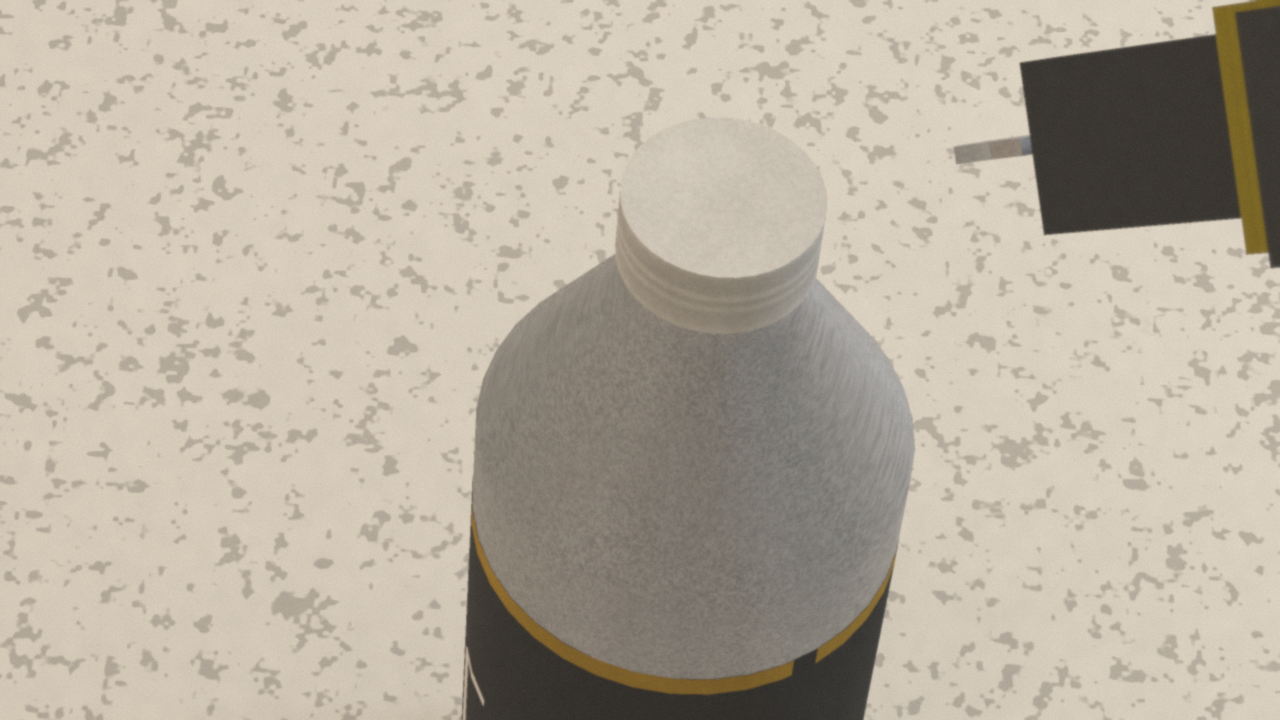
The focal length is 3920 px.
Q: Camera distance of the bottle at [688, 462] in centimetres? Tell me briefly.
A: About 57.9 centimeters from the camera.
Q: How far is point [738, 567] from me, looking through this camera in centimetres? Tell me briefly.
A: Roughly 58.7 centimeters from the viewpoint.
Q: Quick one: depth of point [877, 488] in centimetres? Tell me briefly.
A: 59.7 centimeters from the camera.
